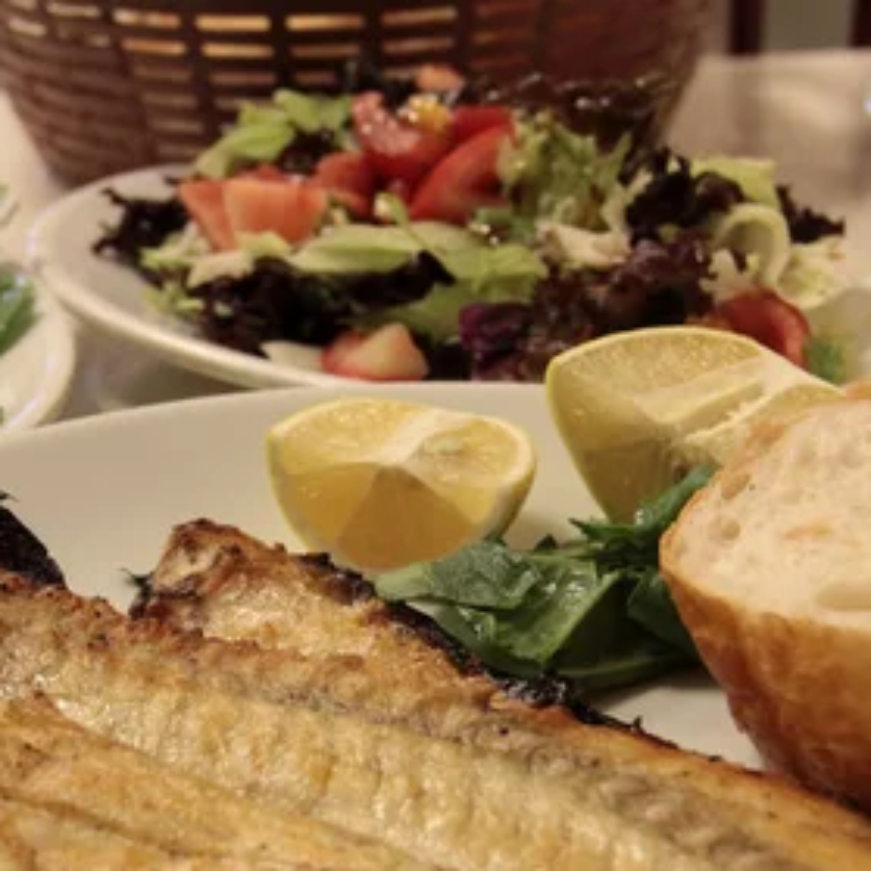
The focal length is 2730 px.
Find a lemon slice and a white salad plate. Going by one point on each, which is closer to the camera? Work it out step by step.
Lemon slice: pixel (666, 404), depth: about 54.0 cm
White salad plate: pixel (151, 329), depth: about 65.5 cm
Compare the depths: 54.0 < 65.5
Closer: lemon slice
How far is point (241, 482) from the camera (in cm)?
56.8
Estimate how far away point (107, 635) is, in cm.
46.1
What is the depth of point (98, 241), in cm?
72.4
